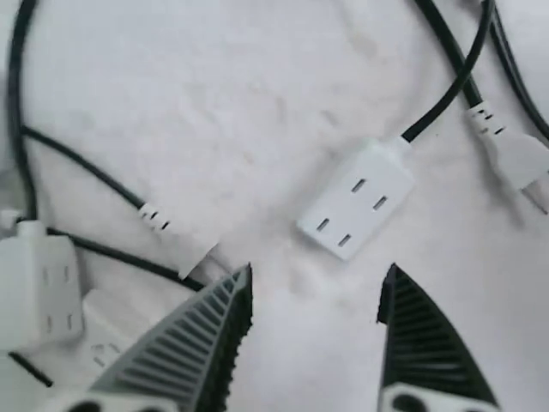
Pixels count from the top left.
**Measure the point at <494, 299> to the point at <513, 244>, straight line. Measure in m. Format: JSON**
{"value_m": 0.028}

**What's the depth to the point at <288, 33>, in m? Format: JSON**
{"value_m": 0.162}

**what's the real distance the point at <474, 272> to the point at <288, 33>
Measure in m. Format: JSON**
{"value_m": 0.136}

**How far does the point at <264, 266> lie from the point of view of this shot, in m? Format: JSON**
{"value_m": 0.192}

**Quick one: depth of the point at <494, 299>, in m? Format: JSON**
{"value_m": 0.184}

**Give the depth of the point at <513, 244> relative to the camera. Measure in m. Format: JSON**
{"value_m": 0.176}

